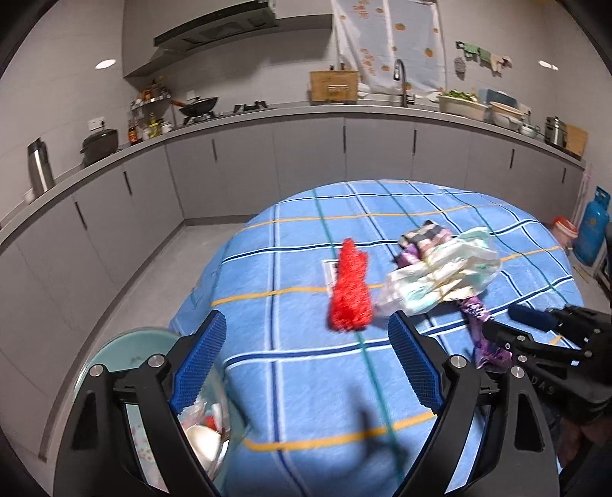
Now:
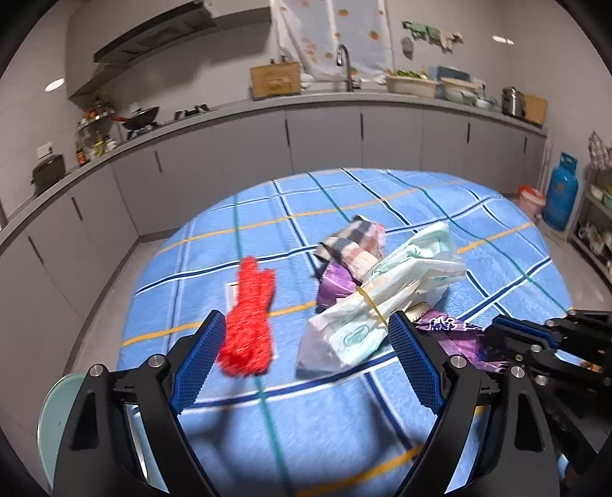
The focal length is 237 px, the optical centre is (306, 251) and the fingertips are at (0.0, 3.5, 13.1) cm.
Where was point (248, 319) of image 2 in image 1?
[355, 285]
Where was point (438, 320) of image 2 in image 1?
[475, 307]
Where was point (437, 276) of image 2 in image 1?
[479, 264]
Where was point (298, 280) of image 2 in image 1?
[381, 263]
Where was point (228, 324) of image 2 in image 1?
[341, 286]
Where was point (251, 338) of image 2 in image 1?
[358, 299]
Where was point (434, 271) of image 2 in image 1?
[476, 258]
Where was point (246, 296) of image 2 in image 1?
[351, 268]
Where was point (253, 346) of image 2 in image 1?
[359, 305]
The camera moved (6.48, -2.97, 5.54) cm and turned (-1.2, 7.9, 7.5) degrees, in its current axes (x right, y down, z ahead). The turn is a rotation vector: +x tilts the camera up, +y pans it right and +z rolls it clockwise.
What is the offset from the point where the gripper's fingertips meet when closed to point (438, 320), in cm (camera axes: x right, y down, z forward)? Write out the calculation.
In image 1: (475, 307)
Lens distortion: too large to triangulate
Depth ~ 16.6 cm
Right of the camera ~ 10.9 cm
Down from the camera ~ 5.7 cm
From the fingertips = (right, down, depth) - fingertips = (10.9, 5.7, 16.6) - (0.0, 3.5, 13.1) = (10.9, 2.2, 3.5) cm
Would the fingertips close on that exact spot? no
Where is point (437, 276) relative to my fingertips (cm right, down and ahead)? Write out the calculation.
In image 1: (479, 264)
Lens distortion: too large to triangulate
Depth ~ 15.6 cm
Right of the camera ~ 9.7 cm
Down from the camera ~ 1.9 cm
From the fingertips = (right, down, depth) - fingertips = (9.7, 1.9, 15.6) - (0.0, 3.5, 13.1) = (9.7, -1.6, 2.5) cm
Would the fingertips close on that exact spot? no
